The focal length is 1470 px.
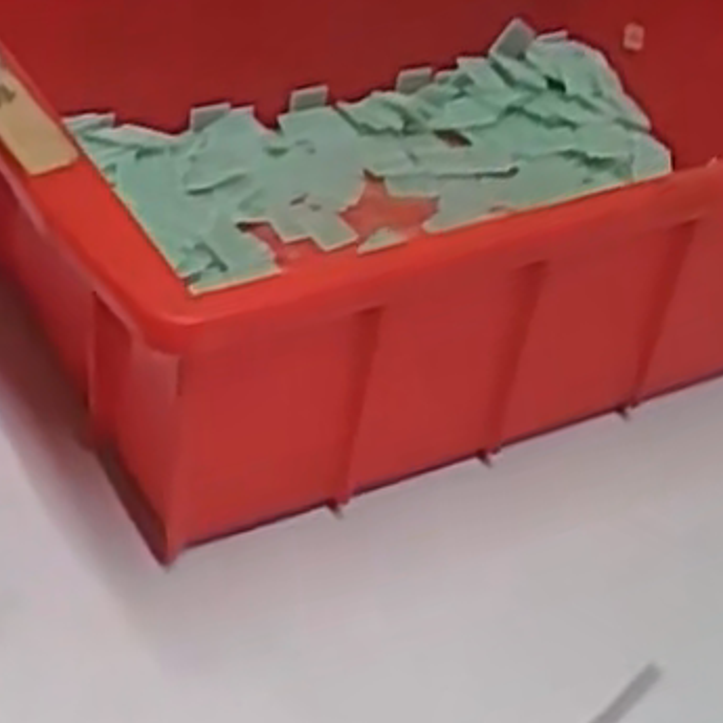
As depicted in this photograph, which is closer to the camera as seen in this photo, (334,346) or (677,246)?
(334,346)

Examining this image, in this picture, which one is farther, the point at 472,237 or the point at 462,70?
the point at 462,70

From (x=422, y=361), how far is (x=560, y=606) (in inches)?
2.11

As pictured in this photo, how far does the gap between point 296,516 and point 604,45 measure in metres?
0.175

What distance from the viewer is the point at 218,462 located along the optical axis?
254mm

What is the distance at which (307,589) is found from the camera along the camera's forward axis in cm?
27.0

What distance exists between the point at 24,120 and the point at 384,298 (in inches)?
2.88

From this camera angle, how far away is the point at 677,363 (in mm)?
316

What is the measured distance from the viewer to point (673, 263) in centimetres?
28.5

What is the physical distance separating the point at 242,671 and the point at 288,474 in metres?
0.036

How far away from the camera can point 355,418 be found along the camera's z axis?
26.2cm

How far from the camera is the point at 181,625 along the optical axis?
0.850ft

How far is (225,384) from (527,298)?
2.35 inches

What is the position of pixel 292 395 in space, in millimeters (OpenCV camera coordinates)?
(-12, 6, 248)

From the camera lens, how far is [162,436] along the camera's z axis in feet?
0.808

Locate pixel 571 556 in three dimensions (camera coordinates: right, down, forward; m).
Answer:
(0.040, 0.037, 0.281)

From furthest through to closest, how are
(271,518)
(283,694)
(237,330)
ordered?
(271,518), (283,694), (237,330)

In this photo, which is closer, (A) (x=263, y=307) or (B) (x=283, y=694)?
(A) (x=263, y=307)

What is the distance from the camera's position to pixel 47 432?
11.42 inches

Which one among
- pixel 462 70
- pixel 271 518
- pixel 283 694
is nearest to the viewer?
pixel 283 694

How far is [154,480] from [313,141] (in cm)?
13.7

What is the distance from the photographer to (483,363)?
0.271 m

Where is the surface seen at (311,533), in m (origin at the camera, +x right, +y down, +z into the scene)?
(-0.010, 0.033, 0.282)
